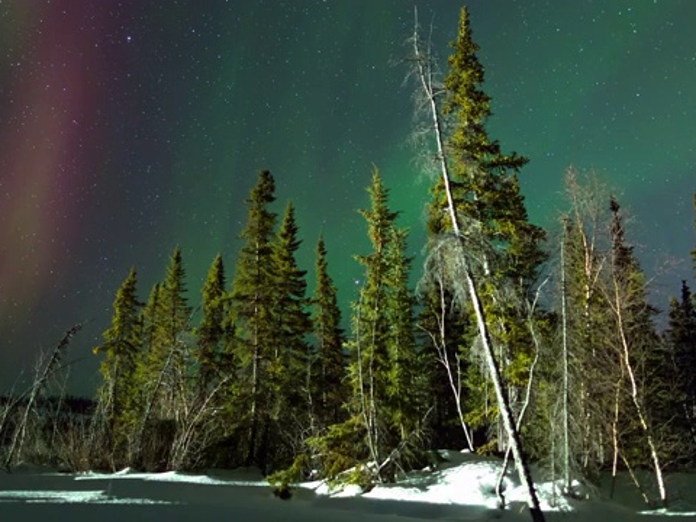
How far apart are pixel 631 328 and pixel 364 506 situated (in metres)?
12.1

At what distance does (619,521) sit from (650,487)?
11.2 m

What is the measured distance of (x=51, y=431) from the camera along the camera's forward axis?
64.7 feet

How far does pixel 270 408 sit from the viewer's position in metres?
26.5

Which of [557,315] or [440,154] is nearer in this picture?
[440,154]

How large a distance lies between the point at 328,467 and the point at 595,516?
712 centimetres

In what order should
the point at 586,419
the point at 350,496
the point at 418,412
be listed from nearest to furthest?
the point at 350,496 → the point at 586,419 → the point at 418,412

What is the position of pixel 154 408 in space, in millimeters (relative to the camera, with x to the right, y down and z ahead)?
(-7712, 5863, 22077)

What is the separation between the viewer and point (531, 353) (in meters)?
17.9

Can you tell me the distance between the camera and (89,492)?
33.4 feet

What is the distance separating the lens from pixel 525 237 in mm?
19982

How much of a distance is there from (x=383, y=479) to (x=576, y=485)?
18.2 ft

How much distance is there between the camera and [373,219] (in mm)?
26119

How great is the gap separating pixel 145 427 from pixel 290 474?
24.1 feet

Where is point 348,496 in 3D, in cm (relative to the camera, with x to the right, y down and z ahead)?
(0, 607, 1466)

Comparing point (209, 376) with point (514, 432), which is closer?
point (514, 432)

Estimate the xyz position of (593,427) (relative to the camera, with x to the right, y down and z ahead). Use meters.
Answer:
(8.95, 6.08, 21.54)

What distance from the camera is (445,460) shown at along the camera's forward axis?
17.1 m

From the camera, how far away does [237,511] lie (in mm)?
9407

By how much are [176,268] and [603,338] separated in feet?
106

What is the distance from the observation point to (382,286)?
84.9 ft

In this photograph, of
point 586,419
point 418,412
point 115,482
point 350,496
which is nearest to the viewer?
point 115,482
